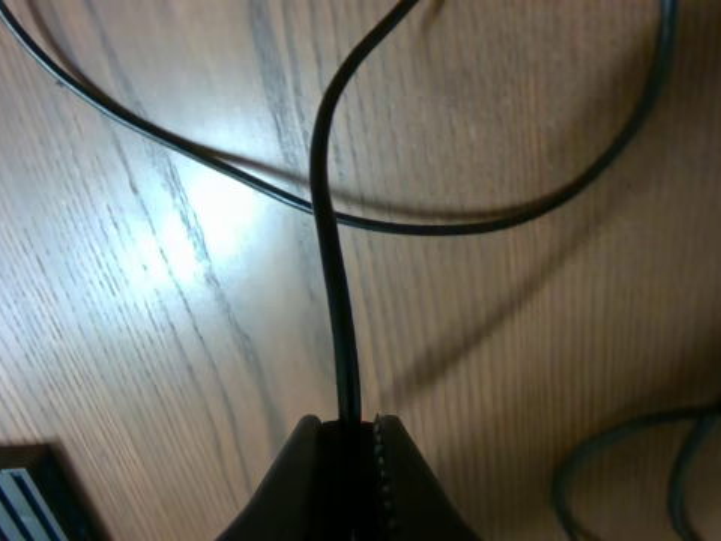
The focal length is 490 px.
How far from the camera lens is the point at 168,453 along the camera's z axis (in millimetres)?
287

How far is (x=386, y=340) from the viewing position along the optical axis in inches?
9.29

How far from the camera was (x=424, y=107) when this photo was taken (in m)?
0.192

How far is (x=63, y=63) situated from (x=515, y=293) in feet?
0.717

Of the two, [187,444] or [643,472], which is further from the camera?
[187,444]

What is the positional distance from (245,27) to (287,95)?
0.029 m

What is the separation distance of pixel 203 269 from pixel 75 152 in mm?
77

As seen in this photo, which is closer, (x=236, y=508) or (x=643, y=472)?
(x=643, y=472)

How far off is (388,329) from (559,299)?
78mm

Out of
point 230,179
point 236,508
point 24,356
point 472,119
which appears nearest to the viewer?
point 472,119

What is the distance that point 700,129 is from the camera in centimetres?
18.3

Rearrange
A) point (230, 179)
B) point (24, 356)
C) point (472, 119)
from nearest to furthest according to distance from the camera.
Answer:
point (472, 119), point (230, 179), point (24, 356)

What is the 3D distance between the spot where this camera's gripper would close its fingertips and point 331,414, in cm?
17.0

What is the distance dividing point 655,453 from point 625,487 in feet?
0.086

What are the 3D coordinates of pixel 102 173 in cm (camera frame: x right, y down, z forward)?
(-11.8, -4.4, 22.1)

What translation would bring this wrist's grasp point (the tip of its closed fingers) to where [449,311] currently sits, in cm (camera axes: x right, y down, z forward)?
(4.4, -1.5, 13.1)

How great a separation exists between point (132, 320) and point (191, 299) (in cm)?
3.8

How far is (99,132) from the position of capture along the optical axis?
0.699 ft

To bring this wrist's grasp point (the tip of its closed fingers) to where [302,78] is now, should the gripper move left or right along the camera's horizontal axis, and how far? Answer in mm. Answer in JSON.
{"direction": "left", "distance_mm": 21}

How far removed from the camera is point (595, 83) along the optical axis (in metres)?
0.181

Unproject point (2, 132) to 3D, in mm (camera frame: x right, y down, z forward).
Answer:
(-165, -63, 219)

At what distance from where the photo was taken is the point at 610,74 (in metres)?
0.179

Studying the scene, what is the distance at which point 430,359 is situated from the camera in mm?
237

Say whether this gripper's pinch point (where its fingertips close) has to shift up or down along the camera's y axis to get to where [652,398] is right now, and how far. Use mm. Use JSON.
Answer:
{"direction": "down", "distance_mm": 27}

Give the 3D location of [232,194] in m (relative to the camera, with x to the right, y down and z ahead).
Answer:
(-0.057, -0.034, 0.217)

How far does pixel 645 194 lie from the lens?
194 millimetres
